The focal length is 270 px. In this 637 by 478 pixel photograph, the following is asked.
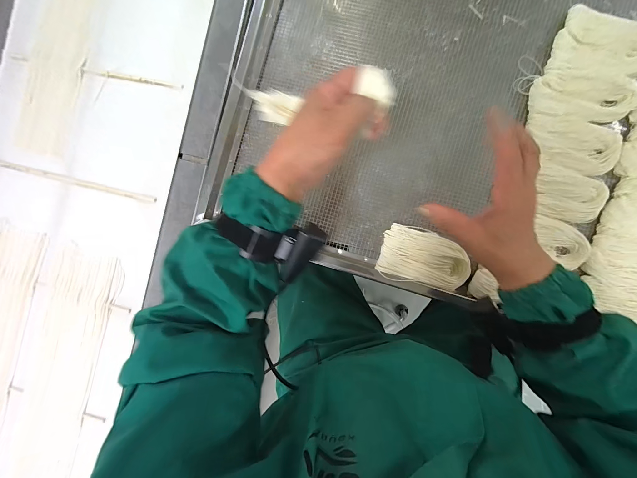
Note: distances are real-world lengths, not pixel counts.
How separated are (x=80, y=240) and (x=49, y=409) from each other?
0.294 m

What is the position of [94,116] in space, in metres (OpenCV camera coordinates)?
(-0.409, -0.223, 0.491)

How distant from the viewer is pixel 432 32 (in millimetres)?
446

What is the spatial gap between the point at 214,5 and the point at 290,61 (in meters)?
0.165

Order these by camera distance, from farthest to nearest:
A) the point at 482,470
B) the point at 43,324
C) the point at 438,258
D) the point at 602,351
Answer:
the point at 43,324 → the point at 438,258 → the point at 602,351 → the point at 482,470

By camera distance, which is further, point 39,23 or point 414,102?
point 39,23

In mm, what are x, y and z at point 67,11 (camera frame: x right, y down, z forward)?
(-466, -423, 499)

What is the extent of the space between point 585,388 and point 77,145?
31.35 inches

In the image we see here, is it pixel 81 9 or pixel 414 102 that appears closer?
pixel 414 102

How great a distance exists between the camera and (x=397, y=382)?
0.949 ft

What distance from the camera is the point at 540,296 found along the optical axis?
0.265 metres

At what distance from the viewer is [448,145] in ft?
1.450

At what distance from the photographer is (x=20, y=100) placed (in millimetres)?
512

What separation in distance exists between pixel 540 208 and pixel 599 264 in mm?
116

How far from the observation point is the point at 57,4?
1.652 feet

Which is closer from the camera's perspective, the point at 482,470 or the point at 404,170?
the point at 482,470

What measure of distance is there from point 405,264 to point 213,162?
14.69 inches

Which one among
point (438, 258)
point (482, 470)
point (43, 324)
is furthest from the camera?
point (43, 324)

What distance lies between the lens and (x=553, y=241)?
0.407m

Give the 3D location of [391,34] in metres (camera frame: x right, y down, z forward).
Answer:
(0.123, -0.344, 0.453)

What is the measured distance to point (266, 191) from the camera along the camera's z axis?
0.251 meters

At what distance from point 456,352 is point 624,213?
0.324 meters

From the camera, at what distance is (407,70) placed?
45.1 centimetres
